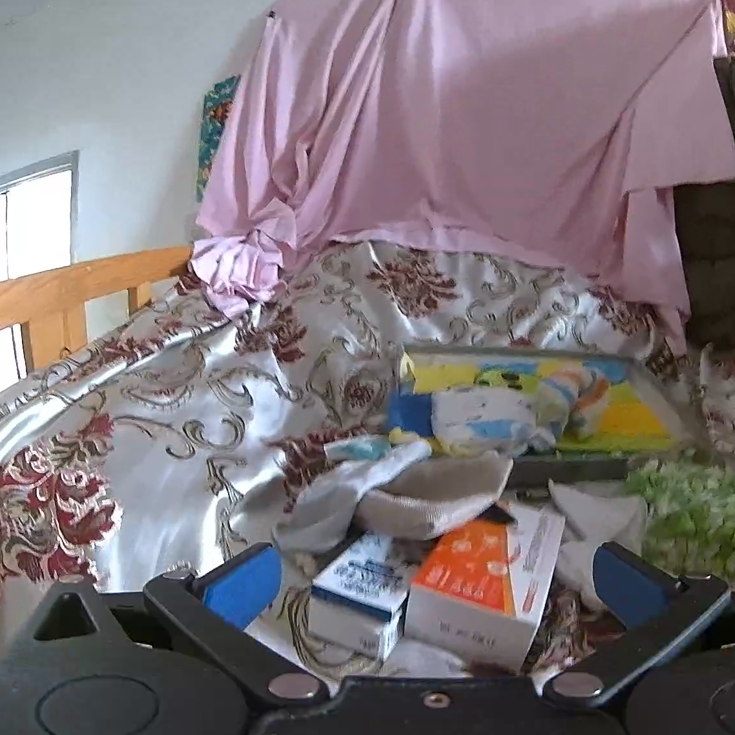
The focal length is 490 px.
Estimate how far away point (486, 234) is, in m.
0.88
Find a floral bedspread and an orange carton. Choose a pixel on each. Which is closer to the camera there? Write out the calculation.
Floral bedspread: at (164, 447), depth ≈ 32.5 cm
Orange carton: at (480, 590), depth ≈ 26.8 cm
Compare the depths: 26.8 < 32.5
Closer: orange carton
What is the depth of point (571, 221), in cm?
105.3
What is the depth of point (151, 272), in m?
0.69
